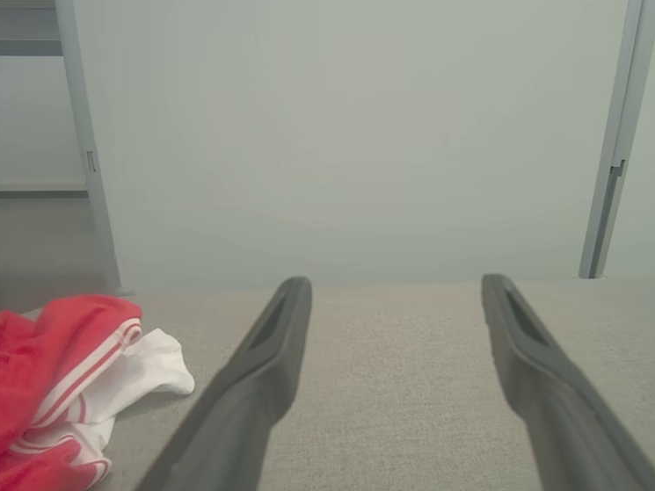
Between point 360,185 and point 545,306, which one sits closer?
point 545,306

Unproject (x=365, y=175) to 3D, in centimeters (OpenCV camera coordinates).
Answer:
(7.1, -13.3, 81.9)

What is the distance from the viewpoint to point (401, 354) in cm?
39.3

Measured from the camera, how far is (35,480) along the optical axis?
260 millimetres

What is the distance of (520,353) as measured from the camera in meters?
0.073

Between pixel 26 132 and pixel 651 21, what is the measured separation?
317.7 centimetres

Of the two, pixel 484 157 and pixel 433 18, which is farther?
pixel 484 157

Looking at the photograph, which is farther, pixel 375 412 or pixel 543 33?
pixel 543 33

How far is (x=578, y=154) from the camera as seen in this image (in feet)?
2.613

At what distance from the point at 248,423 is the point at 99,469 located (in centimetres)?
26.3

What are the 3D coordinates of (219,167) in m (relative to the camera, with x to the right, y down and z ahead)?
(-0.190, -0.140, 0.821)

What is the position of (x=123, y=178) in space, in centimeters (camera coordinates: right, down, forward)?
(-35.5, -11.7, 83.0)

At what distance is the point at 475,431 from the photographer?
296 mm

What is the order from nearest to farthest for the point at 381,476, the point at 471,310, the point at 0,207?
1. the point at 381,476
2. the point at 471,310
3. the point at 0,207

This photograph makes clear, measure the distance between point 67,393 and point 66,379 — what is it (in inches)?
0.40

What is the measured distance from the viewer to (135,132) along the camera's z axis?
2.637ft

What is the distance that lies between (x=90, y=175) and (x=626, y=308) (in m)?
0.862

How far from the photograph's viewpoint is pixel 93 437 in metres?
0.310

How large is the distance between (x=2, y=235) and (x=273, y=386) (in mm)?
2551

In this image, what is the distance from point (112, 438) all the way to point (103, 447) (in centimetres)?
1.2

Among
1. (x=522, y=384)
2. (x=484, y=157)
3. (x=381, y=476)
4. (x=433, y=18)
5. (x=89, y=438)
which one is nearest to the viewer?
(x=522, y=384)

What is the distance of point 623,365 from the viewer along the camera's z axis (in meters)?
0.352

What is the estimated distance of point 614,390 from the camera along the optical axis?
321 mm
